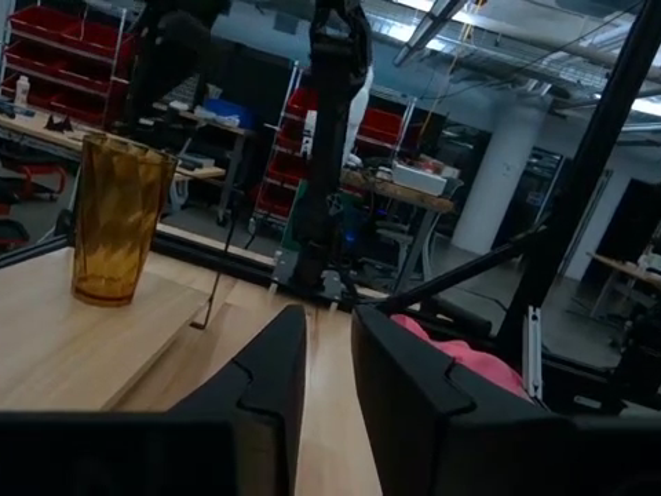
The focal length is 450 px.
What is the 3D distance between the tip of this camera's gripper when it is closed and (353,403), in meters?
0.423

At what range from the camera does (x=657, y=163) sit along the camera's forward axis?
14.817 feet

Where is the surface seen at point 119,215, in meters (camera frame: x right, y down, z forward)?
(-0.195, -0.030, 0.394)

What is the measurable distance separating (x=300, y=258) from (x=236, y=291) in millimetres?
129

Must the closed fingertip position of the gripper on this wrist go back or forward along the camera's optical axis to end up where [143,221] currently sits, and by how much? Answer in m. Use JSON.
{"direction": "forward", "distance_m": 0.300}

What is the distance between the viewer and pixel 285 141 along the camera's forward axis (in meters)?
3.506

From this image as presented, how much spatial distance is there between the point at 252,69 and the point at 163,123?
5.419 ft

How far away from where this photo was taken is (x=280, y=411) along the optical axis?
6.0cm

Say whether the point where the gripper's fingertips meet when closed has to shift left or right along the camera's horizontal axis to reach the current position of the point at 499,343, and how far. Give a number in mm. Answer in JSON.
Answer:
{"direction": "right", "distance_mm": 281}

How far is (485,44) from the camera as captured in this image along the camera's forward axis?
4.281 metres

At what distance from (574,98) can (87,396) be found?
17.433 ft

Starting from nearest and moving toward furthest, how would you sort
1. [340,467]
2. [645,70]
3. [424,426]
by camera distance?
1. [424,426]
2. [340,467]
3. [645,70]

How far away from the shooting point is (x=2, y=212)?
248.0 cm

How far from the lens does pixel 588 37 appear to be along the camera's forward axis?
3.704 metres

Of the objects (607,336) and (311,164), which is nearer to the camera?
(311,164)

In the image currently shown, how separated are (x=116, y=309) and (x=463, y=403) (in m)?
0.440

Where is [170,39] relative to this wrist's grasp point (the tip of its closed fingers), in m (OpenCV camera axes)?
(-0.145, -0.209, 0.281)

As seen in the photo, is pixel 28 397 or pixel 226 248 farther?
pixel 226 248

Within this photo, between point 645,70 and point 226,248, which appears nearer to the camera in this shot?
point 645,70

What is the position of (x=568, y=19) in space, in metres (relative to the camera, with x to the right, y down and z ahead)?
(1.859, -1.795, 3.675)

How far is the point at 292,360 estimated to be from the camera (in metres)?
0.075

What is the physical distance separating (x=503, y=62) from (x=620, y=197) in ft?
5.737

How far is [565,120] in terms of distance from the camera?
469.0cm

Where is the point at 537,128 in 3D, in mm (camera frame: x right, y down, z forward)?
(2086, -1207, 4712)

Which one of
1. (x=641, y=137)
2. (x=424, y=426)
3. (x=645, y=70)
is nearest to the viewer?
(x=424, y=426)

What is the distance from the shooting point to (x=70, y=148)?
192.1 centimetres

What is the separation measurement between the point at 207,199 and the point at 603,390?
342.5cm
